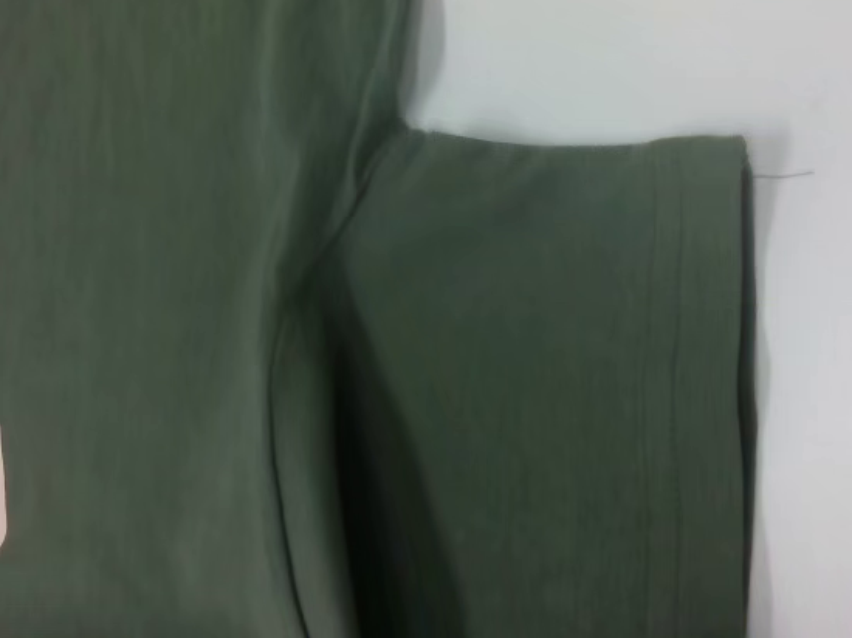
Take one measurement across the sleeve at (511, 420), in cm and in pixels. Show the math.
Real size ≈ 9.8 cm
Edges: (340, 420), (745, 420)
Size in the image = 745 - 340 = 405 px
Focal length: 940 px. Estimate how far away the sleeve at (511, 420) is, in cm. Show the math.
Distance from the camera = focal length × real size / size in the image = 940 × 9.8 / 405 = 22.7 cm
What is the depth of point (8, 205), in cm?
35.1
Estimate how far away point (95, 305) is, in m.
0.312
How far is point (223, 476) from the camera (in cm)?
25.8
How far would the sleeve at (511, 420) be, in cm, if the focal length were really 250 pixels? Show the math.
Distance from the camera = focal length × real size / size in the image = 250 × 9.8 / 405 = 6.0 cm
